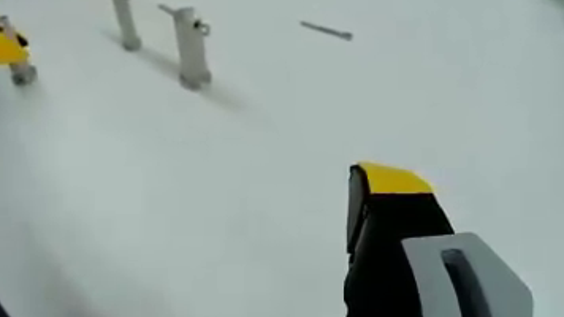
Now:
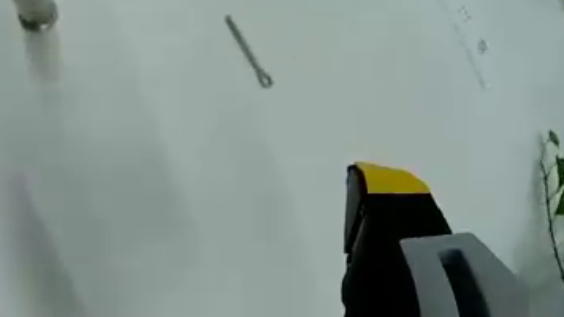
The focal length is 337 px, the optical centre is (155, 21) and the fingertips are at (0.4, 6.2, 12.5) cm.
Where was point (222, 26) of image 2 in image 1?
[300, 28]
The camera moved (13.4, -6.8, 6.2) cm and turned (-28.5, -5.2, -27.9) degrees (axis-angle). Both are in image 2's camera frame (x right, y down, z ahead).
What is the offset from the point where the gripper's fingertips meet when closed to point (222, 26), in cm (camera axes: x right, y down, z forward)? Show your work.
Match in image 1: (300, 28)
Lens distortion: small
Without the rotation = (300, 28) rotated by (28.5, 5.2, 27.9) degrees = (368, -61)
Parallax in x = 368 − 222 = 146 px
Pixels from centre = 368 − 155 = 213 px
Depth = (focal length × move right − pixels from centre × move ahead) / parallax = (337 × 13.4 − 213 × 6.2) / 146 = (4515.8 − 1320.6) / 146 = 3195.2 / 146 = 21.9 cm
Right of the camera = (x − centre x) × depth / focal length = (222 − 155) × 21.9 / 337 = 4.4 cm
Down from the camera = (y − centre y) × depth / focal length = (26 − 21) × 21.9 / 337 = 0.3 cm
From the fingertips = (right, down, depth) − fingertips = (4.4, 0.3, 21.9) − (0.4, 6.2, 12.5) = (4.0, -5.9, 9.4) cm
Is that point where the fingertips would close? no
